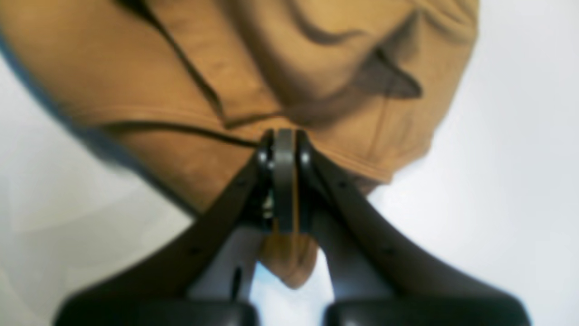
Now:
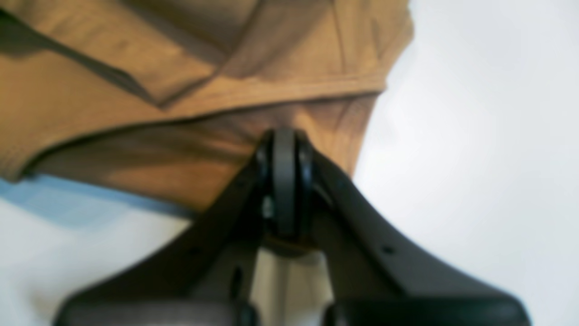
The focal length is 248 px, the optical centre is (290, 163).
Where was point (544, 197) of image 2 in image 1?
out of view
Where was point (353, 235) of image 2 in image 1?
on the gripper
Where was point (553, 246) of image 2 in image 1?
out of view
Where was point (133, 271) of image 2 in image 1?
on the gripper
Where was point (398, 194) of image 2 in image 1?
out of view
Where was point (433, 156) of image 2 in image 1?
out of view
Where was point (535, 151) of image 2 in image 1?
out of view
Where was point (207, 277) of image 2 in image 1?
on the gripper
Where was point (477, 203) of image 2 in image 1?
out of view
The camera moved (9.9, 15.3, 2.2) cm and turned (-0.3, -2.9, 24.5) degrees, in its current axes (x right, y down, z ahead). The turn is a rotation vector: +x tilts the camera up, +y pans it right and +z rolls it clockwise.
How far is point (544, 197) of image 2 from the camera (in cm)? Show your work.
Same point in image 1: out of view, so can't triangulate
Depth by eye ≈ 15.7 cm
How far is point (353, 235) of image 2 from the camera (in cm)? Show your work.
Same point in image 1: it moves with the camera, so can't triangulate
Depth by eye ≈ 6.3 cm
